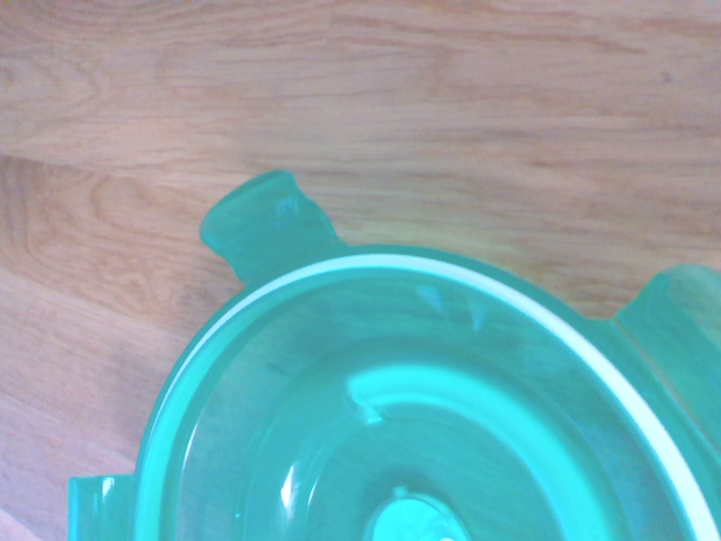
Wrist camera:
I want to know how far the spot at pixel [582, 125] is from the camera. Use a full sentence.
The depth of the spot at pixel [582, 125] is 17 cm.
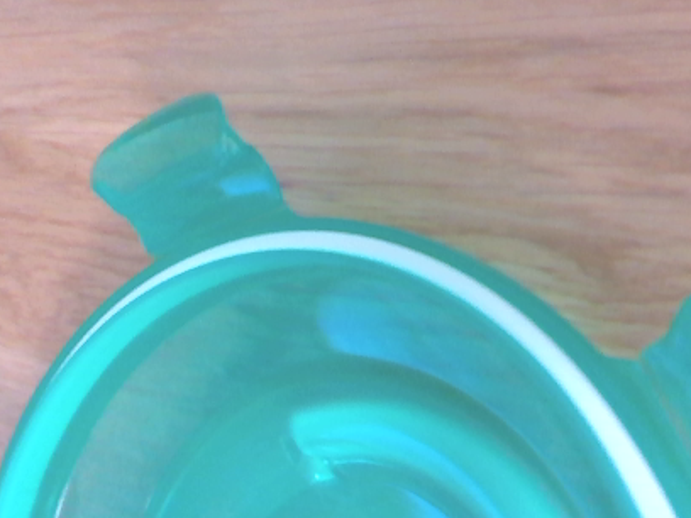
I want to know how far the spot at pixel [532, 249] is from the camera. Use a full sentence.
The depth of the spot at pixel [532, 249] is 17 cm.
